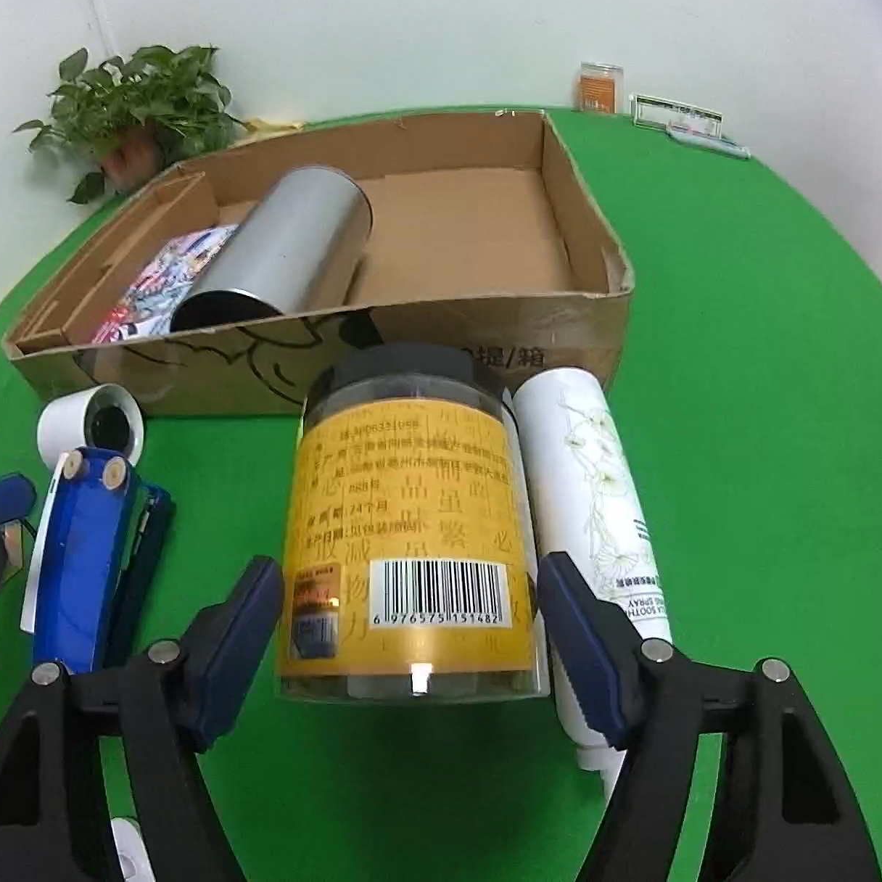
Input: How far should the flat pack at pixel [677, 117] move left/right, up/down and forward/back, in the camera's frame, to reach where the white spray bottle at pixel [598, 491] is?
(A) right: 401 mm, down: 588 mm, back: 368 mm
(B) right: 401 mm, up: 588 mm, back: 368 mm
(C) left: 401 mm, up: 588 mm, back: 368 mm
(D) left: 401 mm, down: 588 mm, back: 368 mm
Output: (D) left: 401 mm, down: 588 mm, back: 368 mm
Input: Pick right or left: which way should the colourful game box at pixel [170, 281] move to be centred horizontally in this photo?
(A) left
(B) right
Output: (B) right
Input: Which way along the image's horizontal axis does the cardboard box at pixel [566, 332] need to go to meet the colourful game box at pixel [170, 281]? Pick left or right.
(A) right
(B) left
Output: (B) left
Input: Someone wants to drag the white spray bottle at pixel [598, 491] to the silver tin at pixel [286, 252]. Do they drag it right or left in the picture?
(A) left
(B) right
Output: (A) left
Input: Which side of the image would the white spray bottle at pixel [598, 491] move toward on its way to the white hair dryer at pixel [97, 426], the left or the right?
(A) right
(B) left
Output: (B) left
